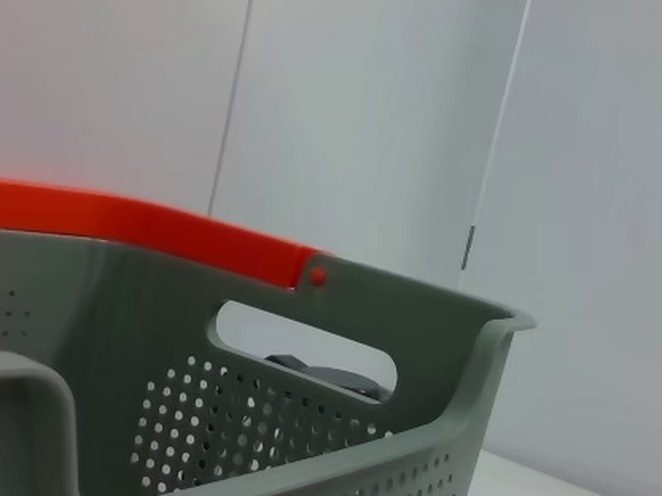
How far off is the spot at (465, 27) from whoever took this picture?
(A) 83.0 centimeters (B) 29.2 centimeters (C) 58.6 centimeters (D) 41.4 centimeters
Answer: (A) 83.0 centimeters
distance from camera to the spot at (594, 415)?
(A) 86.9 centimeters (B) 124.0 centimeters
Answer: (A) 86.9 centimeters
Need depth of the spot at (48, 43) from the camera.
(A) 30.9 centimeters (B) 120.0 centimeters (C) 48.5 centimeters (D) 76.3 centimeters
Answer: (C) 48.5 centimeters
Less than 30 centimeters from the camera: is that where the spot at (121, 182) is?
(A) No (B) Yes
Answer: (A) No
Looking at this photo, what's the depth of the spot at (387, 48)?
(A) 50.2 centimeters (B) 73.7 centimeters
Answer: (B) 73.7 centimeters
